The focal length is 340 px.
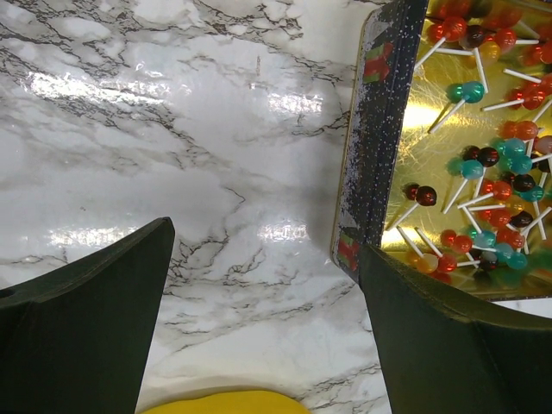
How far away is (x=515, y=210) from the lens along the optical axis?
0.826ft

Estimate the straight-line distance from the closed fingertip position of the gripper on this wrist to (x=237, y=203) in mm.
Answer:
71

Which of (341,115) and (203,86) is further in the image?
(341,115)

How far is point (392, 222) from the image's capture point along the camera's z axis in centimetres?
24.0

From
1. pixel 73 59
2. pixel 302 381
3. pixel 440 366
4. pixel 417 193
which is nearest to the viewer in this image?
pixel 440 366

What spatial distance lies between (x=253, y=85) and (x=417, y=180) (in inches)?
5.10

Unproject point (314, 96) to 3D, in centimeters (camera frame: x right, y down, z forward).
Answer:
(2.2, -7.1, 20.7)

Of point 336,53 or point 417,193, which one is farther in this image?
point 417,193

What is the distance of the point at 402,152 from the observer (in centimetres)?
22.7

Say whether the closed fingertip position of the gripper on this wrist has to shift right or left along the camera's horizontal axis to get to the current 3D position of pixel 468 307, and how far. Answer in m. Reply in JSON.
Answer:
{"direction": "right", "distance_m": 0.051}

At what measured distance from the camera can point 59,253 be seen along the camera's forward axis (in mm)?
195

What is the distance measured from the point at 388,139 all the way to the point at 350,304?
13.5cm

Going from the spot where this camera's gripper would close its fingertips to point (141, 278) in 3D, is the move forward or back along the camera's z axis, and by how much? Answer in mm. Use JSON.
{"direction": "back", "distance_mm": 30}

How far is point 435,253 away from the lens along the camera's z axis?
9.84 inches

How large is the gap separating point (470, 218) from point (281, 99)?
0.541 ft

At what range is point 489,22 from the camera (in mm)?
212

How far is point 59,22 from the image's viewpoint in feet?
0.547

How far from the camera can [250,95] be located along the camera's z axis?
198mm

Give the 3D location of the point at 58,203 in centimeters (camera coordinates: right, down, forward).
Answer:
(-12.3, -0.5, 18.8)

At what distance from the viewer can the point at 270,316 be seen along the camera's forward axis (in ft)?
0.790

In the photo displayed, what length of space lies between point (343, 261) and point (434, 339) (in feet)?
0.450

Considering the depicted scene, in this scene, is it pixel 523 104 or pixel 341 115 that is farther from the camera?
pixel 523 104

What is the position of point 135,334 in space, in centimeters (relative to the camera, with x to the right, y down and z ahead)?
(-4.9, 4.2, 11.4)

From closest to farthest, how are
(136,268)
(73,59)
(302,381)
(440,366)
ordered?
(440,366) < (136,268) < (73,59) < (302,381)

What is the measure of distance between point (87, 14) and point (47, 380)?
0.569ft

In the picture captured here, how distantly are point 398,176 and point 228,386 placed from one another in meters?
0.195

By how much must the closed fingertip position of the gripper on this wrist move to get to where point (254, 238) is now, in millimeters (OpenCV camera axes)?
(-9, -1, 73)
